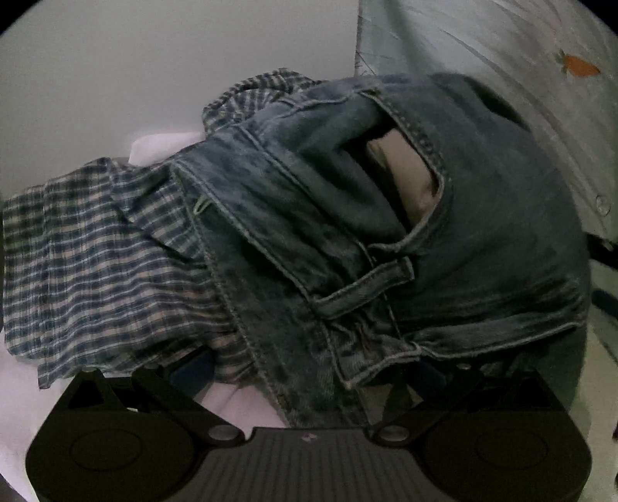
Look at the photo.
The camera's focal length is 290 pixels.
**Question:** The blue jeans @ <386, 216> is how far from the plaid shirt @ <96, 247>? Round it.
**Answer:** 17 cm.

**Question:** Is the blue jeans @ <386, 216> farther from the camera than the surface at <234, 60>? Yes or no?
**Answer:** No.

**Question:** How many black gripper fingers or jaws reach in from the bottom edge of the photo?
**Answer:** There are two black gripper jaws.

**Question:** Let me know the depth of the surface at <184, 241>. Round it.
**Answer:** 15 cm.

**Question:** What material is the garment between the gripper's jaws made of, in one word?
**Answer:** Denim

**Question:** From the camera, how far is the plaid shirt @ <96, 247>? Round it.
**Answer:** 14 cm.

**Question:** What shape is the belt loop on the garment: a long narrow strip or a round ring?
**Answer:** The belt loop is a long narrow strip.

